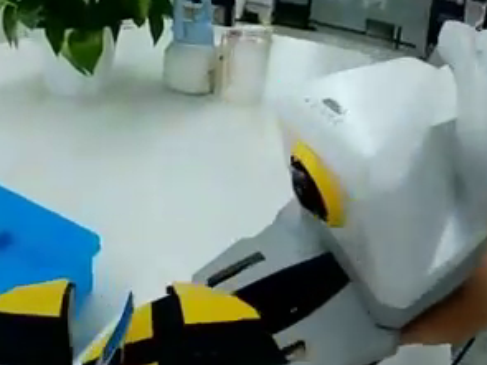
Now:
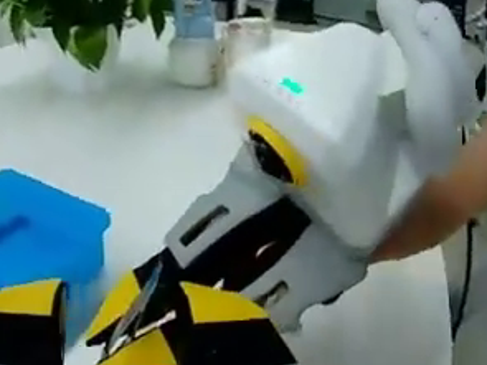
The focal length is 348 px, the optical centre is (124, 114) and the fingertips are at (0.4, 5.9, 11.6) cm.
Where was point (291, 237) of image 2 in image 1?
[324, 295]
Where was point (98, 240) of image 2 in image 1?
[86, 265]
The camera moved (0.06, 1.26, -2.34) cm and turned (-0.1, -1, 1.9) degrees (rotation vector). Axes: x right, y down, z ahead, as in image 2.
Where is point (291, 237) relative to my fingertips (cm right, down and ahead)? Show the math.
Match in image 1: (324, 295)
Lens distortion: too large to triangulate
Depth ≈ 13.6 cm
Right of the camera ≈ 7.4 cm
Down from the camera ≈ 5.5 cm
From the fingertips = (right, down, depth) - fingertips = (7.4, 5.5, 13.6) - (0.4, 5.9, 11.6) = (7.0, -0.4, 2.0) cm
Between the fingers? no
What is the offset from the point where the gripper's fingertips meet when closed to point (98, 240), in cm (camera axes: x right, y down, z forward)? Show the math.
Match in image 1: (86, 265)
Lens distortion: too large to triangulate
Depth ≈ 24.7 cm
Right of the camera ≈ -2.0 cm
Down from the camera ≈ 9.4 cm
From the fingertips = (right, down, depth) - fingertips = (-2.0, 9.4, 24.7) - (0.4, 5.9, 11.6) = (-2.4, 3.5, 13.1) cm
Between the fingers? no
